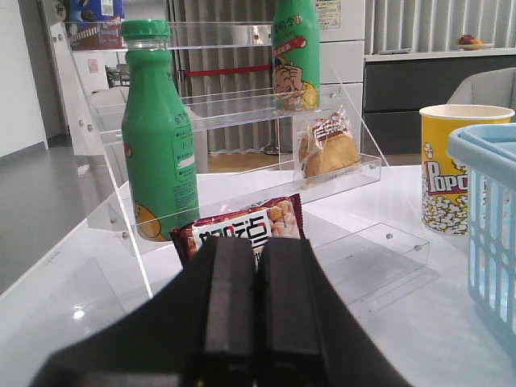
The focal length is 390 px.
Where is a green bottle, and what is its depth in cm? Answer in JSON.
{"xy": [159, 137], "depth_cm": 35.6}
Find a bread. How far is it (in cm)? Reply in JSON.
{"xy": [330, 149], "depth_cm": 49.5}
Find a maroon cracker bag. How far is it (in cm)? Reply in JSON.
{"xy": [243, 229], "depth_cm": 37.3}
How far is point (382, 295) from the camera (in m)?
0.451
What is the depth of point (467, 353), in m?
0.362
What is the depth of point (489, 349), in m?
0.365
